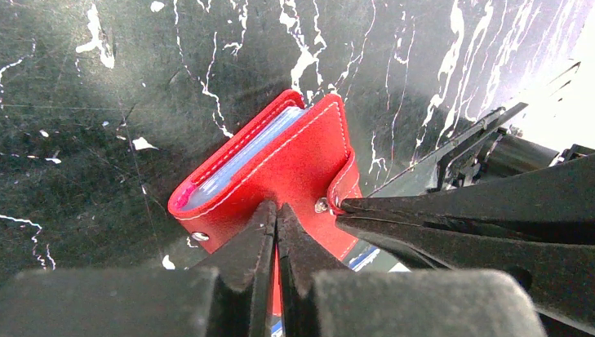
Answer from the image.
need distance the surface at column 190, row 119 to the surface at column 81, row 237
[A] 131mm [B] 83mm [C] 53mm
C

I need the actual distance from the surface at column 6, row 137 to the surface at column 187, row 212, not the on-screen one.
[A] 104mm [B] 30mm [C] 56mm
C

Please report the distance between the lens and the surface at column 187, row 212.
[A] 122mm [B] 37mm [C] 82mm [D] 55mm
A

